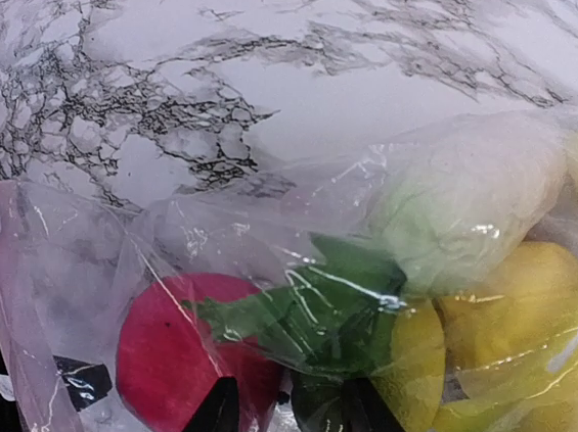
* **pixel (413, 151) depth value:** 177 mm
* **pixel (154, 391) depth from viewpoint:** 105 mm
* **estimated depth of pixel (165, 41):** 224 mm
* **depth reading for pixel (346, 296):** 105 mm
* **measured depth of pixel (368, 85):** 192 mm
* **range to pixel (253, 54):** 209 mm
